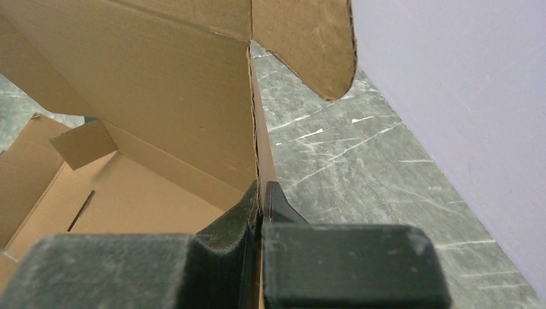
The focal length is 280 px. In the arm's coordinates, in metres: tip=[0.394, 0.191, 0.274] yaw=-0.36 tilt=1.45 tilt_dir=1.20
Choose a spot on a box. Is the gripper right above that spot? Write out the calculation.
Box: at (173, 85)
Spot straight below the gripper: (256, 277)
Gap right in the picture ≈ -0.057 m
Gap up in the picture ≈ 0.054 m
Picture right, in the arm's axes = (cos(yaw), sin(yaw)) = (cos(-0.36), sin(-0.36)) = (0.936, -0.352)
Picture up, in the arm's axes = (-sin(yaw), cos(yaw)) = (0.352, 0.936)
Move = gap right × picture right + gap up × picture up = -0.057 × (0.936, -0.352) + 0.054 × (0.352, 0.936) = (-0.034, 0.071) m
New position = tip + move = (0.394, 0.191) + (-0.034, 0.071) = (0.360, 0.262) m
Length of the move = √((-0.034)² + 0.071²) = 0.079 m
Lined up (within 0.02 m)? 0.079 ≥ 0.02, so no
